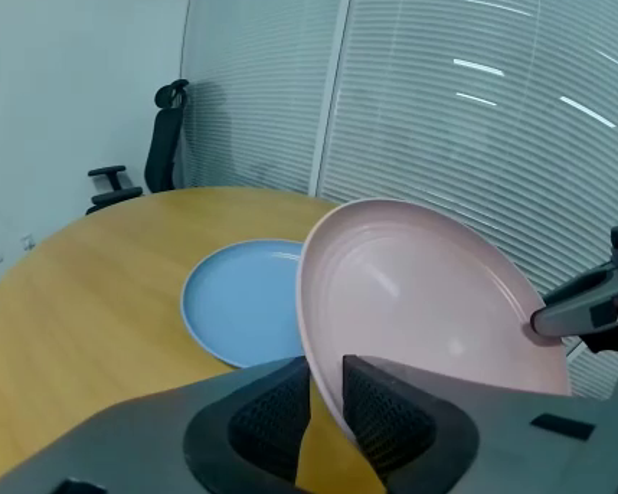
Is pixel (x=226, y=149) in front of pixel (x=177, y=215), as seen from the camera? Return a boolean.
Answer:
false
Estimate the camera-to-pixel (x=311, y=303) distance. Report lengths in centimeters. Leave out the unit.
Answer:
13.0
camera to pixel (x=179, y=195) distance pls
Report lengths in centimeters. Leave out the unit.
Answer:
63.2
